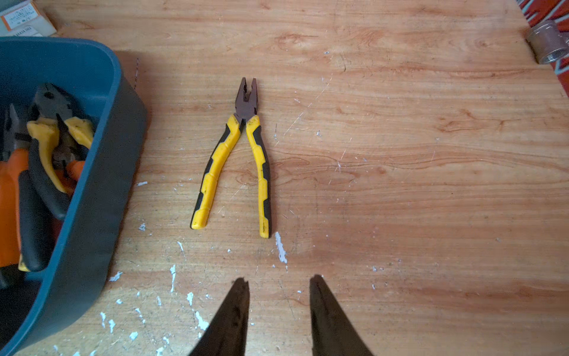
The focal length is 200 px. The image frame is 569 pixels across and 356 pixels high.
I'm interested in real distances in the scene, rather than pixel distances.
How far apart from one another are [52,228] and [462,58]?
52.0cm

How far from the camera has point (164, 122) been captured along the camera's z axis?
0.237m

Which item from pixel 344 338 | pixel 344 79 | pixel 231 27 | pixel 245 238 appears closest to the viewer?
pixel 344 338

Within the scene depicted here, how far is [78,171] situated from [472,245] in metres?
0.399

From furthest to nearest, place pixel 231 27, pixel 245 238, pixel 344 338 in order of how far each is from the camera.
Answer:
pixel 231 27
pixel 245 238
pixel 344 338

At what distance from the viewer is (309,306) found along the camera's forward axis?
0.181 meters

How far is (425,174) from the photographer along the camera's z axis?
8.88 inches

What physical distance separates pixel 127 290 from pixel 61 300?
0.046 m

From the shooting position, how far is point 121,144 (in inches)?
7.26

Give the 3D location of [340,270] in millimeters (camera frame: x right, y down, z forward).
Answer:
(59, 86, 192)

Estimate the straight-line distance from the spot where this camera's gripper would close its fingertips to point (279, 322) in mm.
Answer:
108

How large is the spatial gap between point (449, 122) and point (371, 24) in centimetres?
17.6

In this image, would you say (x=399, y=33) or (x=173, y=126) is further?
(x=399, y=33)

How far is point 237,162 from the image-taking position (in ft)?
0.734

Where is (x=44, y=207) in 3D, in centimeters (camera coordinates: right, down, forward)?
(-20.9, 2.8, 17.6)

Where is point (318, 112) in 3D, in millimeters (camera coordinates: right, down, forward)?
(49, -71, 247)

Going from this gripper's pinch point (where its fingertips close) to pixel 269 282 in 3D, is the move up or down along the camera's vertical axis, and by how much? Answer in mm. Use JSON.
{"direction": "down", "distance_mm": 44}

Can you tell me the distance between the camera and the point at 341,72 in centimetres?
26.9

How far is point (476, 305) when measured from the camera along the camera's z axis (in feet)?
0.610

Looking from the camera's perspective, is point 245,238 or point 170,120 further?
point 170,120

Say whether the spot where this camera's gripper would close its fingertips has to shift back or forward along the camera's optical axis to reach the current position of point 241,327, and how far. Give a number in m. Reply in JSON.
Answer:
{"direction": "back", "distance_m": 0.017}

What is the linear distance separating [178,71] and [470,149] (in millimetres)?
375

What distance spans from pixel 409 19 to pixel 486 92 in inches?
5.88

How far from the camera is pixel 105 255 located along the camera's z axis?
0.574 feet

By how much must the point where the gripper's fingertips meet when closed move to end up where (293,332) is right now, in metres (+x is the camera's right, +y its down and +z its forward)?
(0.012, 0.078, 0.079)

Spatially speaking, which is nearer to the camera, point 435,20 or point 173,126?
point 173,126

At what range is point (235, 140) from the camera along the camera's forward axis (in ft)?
0.721
